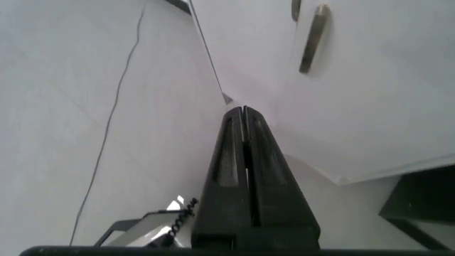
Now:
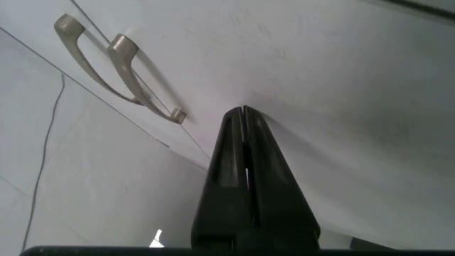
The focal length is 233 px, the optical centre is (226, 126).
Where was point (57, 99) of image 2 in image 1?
[132, 50]
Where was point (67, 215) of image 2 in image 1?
[133, 148]
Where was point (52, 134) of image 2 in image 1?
[126, 79]
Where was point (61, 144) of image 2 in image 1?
[133, 88]
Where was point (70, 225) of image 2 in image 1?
[134, 155]
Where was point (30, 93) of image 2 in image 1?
[110, 42]
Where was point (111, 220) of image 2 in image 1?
[169, 157]
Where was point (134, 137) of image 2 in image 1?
[197, 91]
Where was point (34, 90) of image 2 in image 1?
[113, 40]
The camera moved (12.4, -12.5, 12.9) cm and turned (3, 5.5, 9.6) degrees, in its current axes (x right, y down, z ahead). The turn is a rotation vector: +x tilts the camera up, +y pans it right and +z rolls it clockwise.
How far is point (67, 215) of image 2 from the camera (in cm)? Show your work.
Match in image 1: (133, 148)
Lens distortion: small
Without the rotation = (133, 148) rotated by (-3, -5.5, -9.6) degrees = (112, 180)
Shift in x = 112 - 67 = 45 px
Pixels from centre = 112 - 226 = -114 px
Depth = (focal length × move right - pixels from centre × move ahead) / shift = (233 × 12.4 - (-114) × 12.9) / 45 = (2889.2 - (-1470.6)) / 45 = 4359.8 / 45 = 96.9 cm
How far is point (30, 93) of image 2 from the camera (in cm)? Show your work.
Match in image 1: (110, 42)
Lens distortion: small
Without the rotation = (110, 42) rotated by (-3, -5.5, -9.6) degrees = (71, 74)
Shift in x = 71 - 30 = 41 px
Pixels from centre = 71 - 226 = -155 px
Depth = (focal length × move right - pixels from centre × move ahead) / shift = (233 × 12.4 - (-155) × 12.9) / 41 = (2889.2 - (-1999.5)) / 41 = 4888.7 / 41 = 119.2 cm
